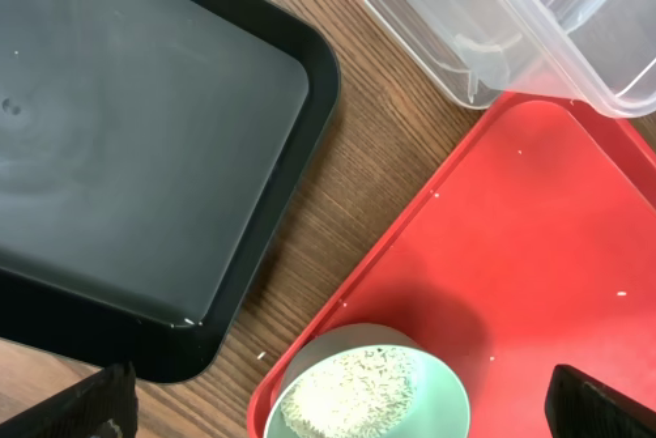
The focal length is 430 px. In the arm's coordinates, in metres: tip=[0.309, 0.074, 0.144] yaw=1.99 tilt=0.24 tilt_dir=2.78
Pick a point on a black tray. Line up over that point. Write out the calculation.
Black tray: pixel (1, 293)
Going straight down, the gripper lands at: (296, 219)
Error right in the picture ≈ -0.152 m
Error up in the picture ≈ -0.031 m
Picture right, in the arm's axes = (cos(yaw), sin(yaw)) = (cos(1.99), sin(1.99)) = (-0.407, 0.913)
Picture up, in the arm's axes = (-sin(yaw), cos(yaw)) = (-0.913, -0.407)
Move = error right · picture right + error up · picture up = -0.152 · (-0.407, 0.913) + (-0.031) · (-0.913, -0.407) = (0.090, -0.126) m
Goal = tip + move = (0.309, 0.074) + (0.090, -0.126) = (0.399, -0.052) m
Distance to move = √(0.090² + (-0.126)²) = 0.155 m
Already lined up (within 0.02 m)? 0.155 ≥ 0.02, so no
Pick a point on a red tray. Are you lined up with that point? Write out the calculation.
Red tray: pixel (550, 260)
Going straight down, the gripper lands at: (296, 219)
Error right in the picture ≈ 0.165 m
Error up in the picture ≈ -0.033 m
Picture right, in the arm's axes = (cos(yaw), sin(yaw)) = (cos(1.99), sin(1.99)) = (-0.407, 0.913)
Picture up, in the arm's axes = (-sin(yaw), cos(yaw)) = (-0.913, -0.407)
Move = error right · picture right + error up · picture up = 0.165 · (-0.407, 0.913) + (-0.033) · (-0.913, -0.407) = (-0.037, 0.164) m
Goal = tip + move = (0.309, 0.074) + (-0.037, 0.164) = (0.272, 0.238) m
Distance to move = √((-0.037)² + 0.164²) = 0.168 m
Lined up (within 0.02 m)? 0.168 ≥ 0.02, so no
